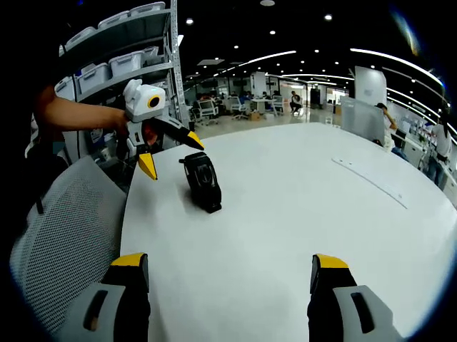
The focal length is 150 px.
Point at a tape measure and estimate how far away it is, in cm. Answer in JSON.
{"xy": [202, 182], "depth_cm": 24.5}
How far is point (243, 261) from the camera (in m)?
0.173
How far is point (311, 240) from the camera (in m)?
0.184
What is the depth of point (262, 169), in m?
0.367
